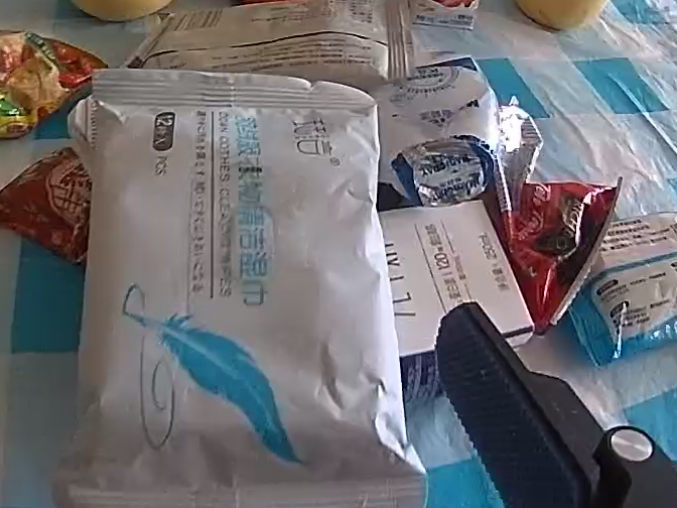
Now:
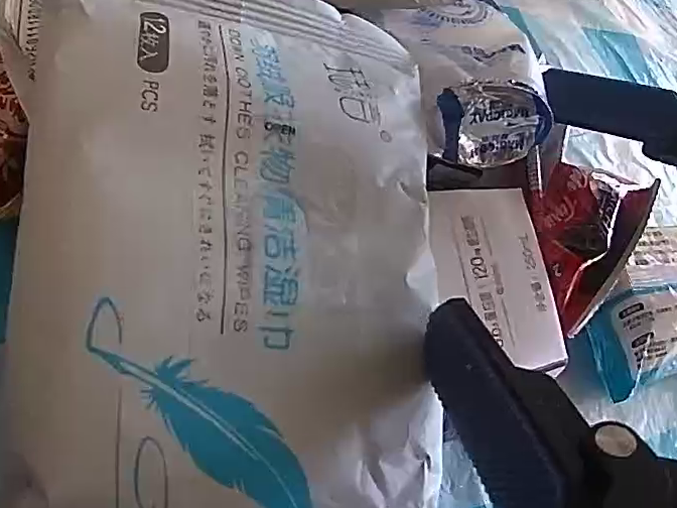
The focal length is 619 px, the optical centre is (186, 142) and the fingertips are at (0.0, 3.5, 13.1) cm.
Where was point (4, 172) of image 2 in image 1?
[83, 232]
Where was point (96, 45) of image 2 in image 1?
[126, 139]
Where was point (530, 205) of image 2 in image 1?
[495, 217]
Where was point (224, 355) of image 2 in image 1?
[214, 311]
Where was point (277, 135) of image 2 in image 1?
[249, 174]
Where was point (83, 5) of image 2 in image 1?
[118, 116]
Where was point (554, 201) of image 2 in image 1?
[526, 217]
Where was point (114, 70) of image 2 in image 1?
[138, 152]
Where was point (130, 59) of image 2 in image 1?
[148, 145]
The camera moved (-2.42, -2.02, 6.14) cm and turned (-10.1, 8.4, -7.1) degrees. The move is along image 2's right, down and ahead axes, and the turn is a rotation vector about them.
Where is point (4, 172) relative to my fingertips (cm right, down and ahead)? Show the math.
Same point in image 1: (83, 232)
Lens distortion: small
With the camera's turn undone = (83, 232) rotated by (10.1, -8.4, 7.1) degrees = (-16, 104)
Shift in y = 104 − 172 = -68 px
Pixels from centre = 104 − 142 = -38 px
Depth = (focal length × move down − pixels from centre × move ahead) ÷ shift = (619 × (-2.02) − (-38) × 6.14) ÷ (-68) = (-1250.38 − (-233.32)) ÷ (-68) = -1017.06 ÷ (-68) = 15.0 cm
Right of the camera ≈ -4.6 cm
Down from the camera ≈ 0.8 cm
Offset = (right, down, depth) − fingertips = (-4.6, 0.8, 15.0) − (0.0, 3.5, 13.1) = (-4.6, -2.7, 1.9) cm
Would closing now pinch that exact spot? no
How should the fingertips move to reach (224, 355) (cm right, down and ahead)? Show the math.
Same point in image 1: (214, 311)
Lens distortion: small
With the camera's turn undone = (214, 311) rotated by (10.1, -8.4, 7.1) degrees = (110, 195)
Shift in y = 195 − 355 = -160 px
Pixels from centre = 195 − 142 = 53 px
Depth = (focal length × move down − pixels from centre × move ahead) ÷ shift = (619 × (-2.02) − 53 × 6.14) ÷ (-160) = (-1250.38 − 325.42) ÷ (-160) = -1575.8 ÷ (-160) = 9.8 cm
Right of the camera ≈ 0.6 cm
Down from the camera ≈ 3.6 cm
Offset = (right, down, depth) − fingertips = (0.6, 3.6, 9.8) − (0.0, 3.5, 13.1) = (0.6, 0.1, -3.3) cm
Would closing now pinch that exact spot? maybe
